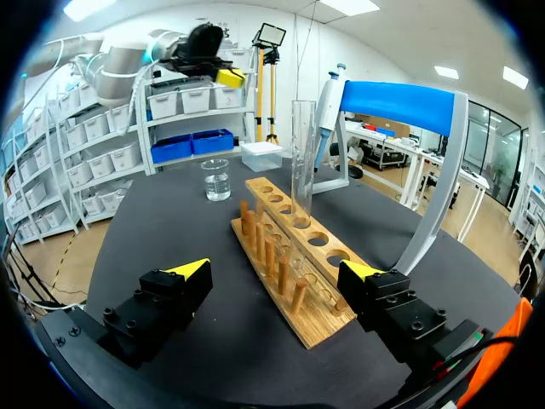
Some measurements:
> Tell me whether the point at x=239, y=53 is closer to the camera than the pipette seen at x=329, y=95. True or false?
False
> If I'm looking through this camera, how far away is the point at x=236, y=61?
1.36 m
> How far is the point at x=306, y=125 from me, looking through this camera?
0.13 m
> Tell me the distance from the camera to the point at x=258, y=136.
1.74 m
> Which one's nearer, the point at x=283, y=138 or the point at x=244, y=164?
The point at x=244, y=164
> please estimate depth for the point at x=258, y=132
1.71 m
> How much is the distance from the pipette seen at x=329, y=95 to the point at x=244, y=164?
0.40 m
